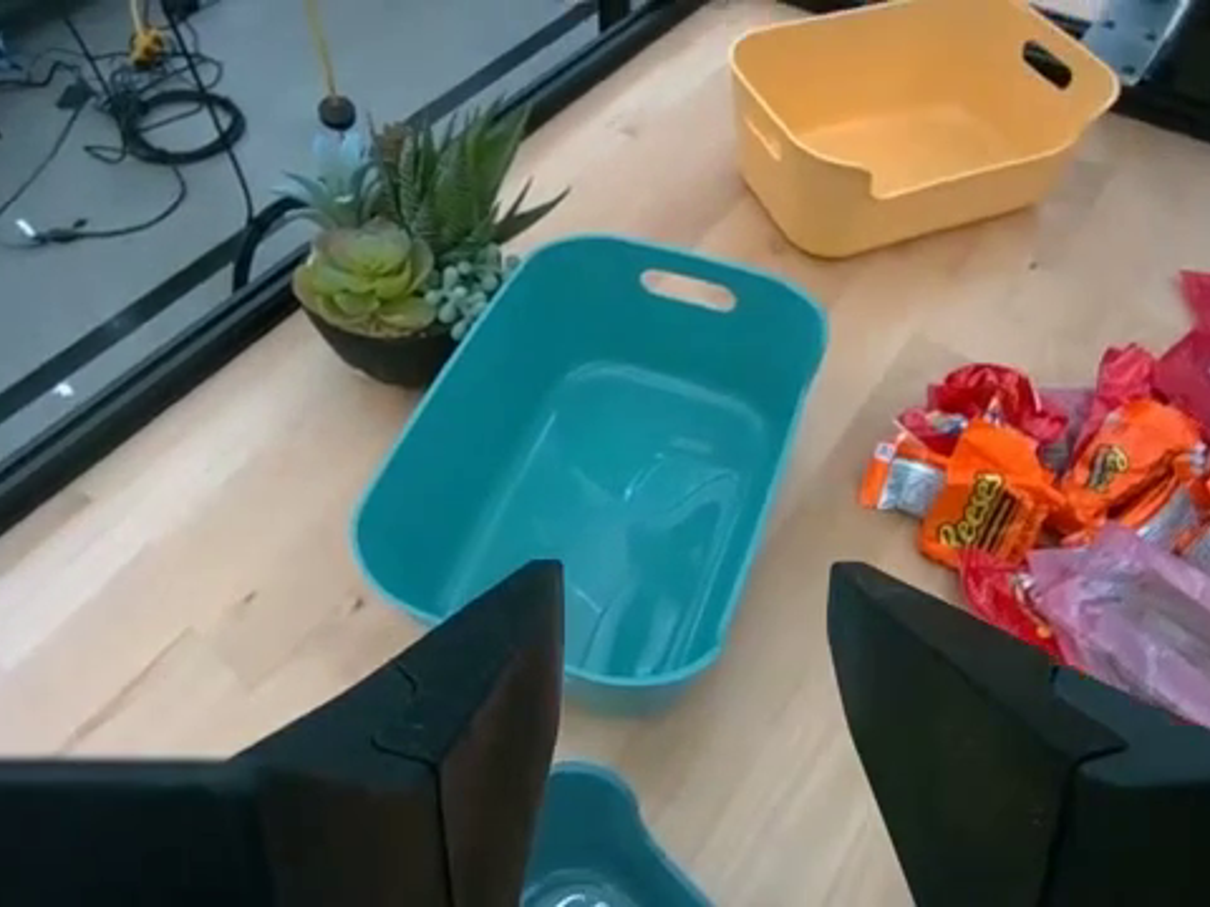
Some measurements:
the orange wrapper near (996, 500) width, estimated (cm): 4.4
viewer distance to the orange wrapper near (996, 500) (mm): 356
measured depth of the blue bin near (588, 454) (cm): 40.9
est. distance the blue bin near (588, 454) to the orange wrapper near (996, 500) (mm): 190
